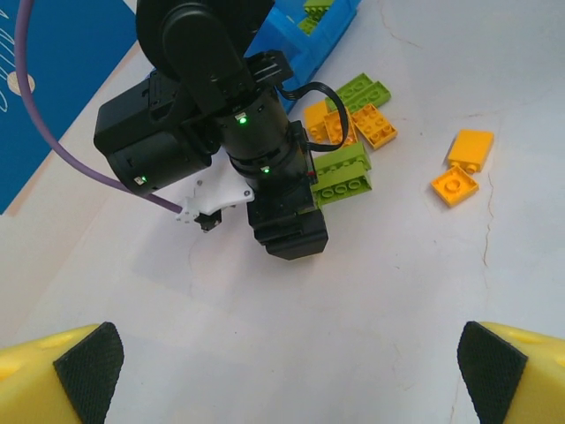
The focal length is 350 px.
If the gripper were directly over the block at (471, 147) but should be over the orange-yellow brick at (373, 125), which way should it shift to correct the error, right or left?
Left
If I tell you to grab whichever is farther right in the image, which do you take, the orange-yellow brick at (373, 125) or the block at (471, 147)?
The block
